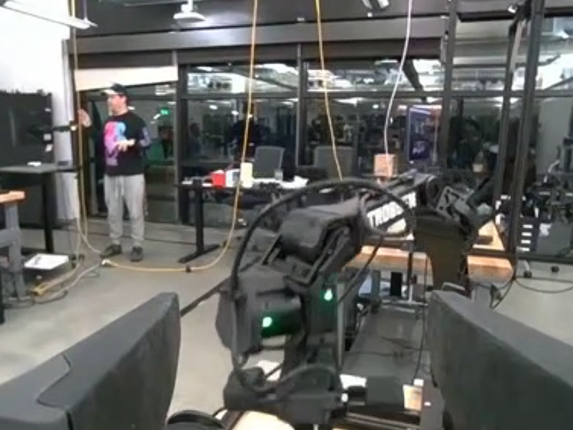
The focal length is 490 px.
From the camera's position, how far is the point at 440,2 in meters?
4.862

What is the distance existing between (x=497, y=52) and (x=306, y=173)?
6.948 feet

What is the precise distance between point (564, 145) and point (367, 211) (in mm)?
5063

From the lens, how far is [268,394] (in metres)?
0.490

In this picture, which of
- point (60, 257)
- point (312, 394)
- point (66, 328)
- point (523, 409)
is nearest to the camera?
point (523, 409)

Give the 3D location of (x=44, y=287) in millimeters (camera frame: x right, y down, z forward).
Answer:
(-2050, 618, 4045)

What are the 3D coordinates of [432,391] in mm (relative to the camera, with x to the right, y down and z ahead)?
(268, 326, 913)

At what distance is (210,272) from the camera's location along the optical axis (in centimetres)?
468.7

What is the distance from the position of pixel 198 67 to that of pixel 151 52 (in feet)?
1.979

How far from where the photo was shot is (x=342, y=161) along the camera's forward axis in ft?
15.729

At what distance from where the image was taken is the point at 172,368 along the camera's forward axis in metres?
0.095

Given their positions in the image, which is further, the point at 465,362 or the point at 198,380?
the point at 198,380

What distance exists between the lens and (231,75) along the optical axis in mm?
5390

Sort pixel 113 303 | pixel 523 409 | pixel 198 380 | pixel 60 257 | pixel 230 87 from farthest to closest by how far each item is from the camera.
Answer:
pixel 230 87 > pixel 60 257 > pixel 113 303 > pixel 198 380 > pixel 523 409

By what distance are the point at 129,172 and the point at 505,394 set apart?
4947mm

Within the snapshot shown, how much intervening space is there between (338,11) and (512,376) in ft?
17.771

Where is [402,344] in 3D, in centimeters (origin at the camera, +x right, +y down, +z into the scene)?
(61.0, 68.8, 263.3)

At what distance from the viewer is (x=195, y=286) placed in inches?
170.40

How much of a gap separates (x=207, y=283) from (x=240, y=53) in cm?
255.7

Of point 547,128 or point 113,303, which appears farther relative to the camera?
point 547,128

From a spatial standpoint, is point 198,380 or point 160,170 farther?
point 160,170

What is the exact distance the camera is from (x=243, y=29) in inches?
209.31

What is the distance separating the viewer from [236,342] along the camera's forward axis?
0.477 meters
